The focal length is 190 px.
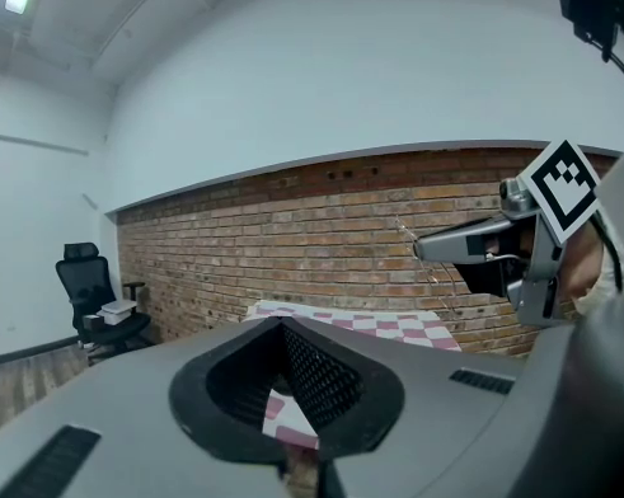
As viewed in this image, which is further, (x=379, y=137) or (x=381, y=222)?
(x=381, y=222)

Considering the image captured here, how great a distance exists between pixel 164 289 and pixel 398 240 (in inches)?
65.37

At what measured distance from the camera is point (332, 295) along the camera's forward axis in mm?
927

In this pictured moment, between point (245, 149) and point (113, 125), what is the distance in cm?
209.5

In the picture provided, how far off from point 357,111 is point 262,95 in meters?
0.47

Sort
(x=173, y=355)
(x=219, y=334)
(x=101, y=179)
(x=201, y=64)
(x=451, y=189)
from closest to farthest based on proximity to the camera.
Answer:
(x=173, y=355)
(x=219, y=334)
(x=451, y=189)
(x=201, y=64)
(x=101, y=179)

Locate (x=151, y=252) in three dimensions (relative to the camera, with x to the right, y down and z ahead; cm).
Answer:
(-133.3, 6.6, 129.0)

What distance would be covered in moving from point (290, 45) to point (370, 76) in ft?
1.56

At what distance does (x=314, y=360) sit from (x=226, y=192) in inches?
43.90

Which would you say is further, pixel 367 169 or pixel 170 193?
pixel 170 193

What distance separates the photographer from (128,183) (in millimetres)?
1109

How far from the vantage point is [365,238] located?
857 millimetres

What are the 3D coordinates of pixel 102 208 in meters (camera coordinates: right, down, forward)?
(-2.251, -0.363, 1.318)

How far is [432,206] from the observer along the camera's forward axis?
0.77m

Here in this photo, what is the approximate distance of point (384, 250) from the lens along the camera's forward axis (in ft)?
2.77

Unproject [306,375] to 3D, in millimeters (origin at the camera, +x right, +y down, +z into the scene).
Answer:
(-1, 63, 89)

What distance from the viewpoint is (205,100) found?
0.82 meters

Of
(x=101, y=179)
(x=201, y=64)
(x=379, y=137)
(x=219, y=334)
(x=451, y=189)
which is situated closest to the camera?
(x=219, y=334)

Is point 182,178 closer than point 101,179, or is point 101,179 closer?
point 182,178

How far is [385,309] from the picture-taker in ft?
2.85

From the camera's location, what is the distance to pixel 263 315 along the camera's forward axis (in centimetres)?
85.3

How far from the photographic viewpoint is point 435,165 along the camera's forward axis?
0.74 metres

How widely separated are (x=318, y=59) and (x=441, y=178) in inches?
30.54
